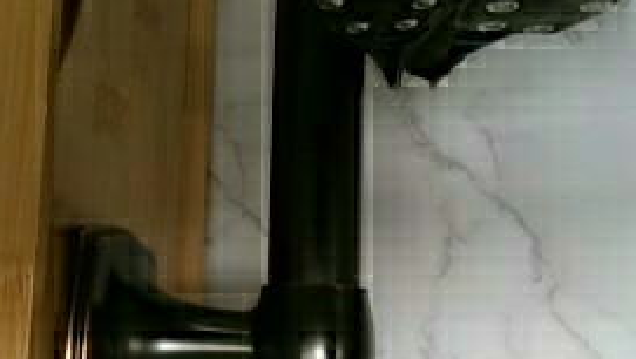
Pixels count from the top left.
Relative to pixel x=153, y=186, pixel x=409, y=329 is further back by 3.4 cm.
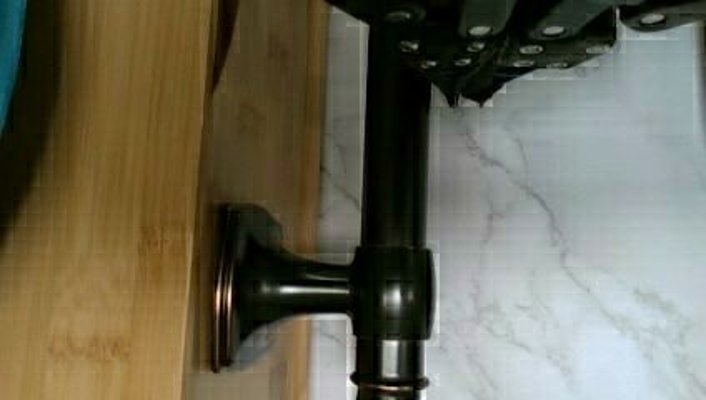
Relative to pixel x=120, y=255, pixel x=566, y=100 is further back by 10.2 cm.
